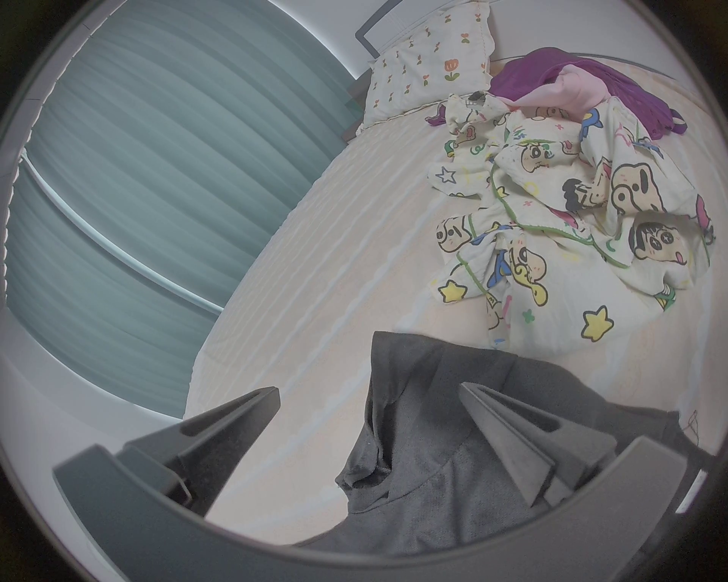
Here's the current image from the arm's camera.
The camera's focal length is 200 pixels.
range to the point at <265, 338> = 38 cm.
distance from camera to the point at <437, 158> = 29 cm.
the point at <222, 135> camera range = 76 cm.
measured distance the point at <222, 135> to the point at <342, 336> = 131 cm.
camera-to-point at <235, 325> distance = 59 cm.
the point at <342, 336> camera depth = 23 cm.
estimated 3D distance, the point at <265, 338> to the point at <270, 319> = 5 cm.
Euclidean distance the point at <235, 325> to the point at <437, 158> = 72 cm.
